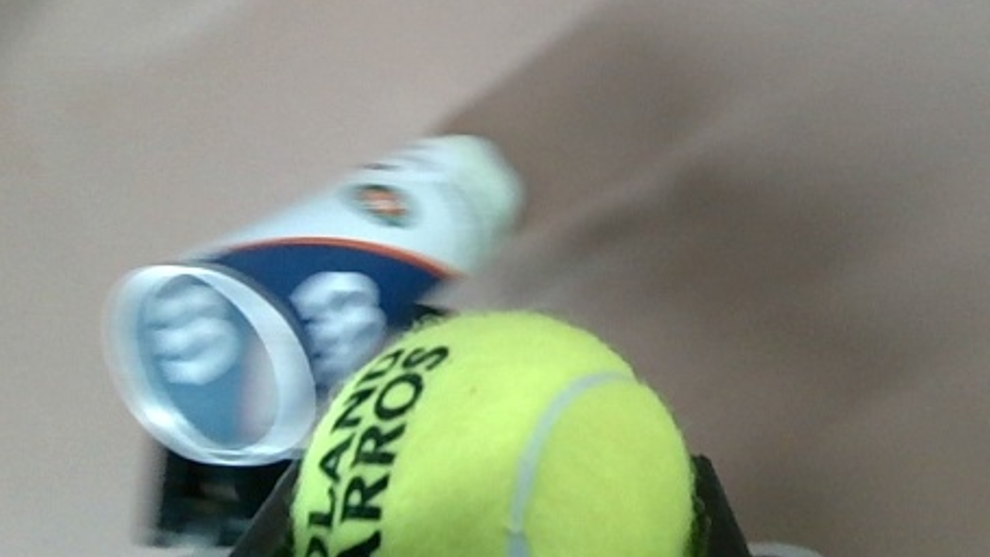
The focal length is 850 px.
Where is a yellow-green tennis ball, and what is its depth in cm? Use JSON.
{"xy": [492, 512], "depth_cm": 11.2}
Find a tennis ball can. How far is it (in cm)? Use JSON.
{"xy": [236, 338], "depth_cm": 29.7}
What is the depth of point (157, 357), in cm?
30.4
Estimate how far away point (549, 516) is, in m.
0.11
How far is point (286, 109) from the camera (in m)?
0.49
